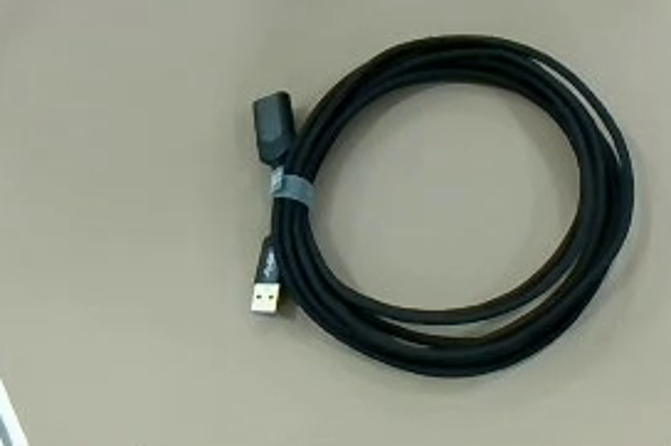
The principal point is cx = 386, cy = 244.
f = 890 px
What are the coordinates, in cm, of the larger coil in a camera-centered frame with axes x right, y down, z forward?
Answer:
(2.7, -1.7, 38.7)
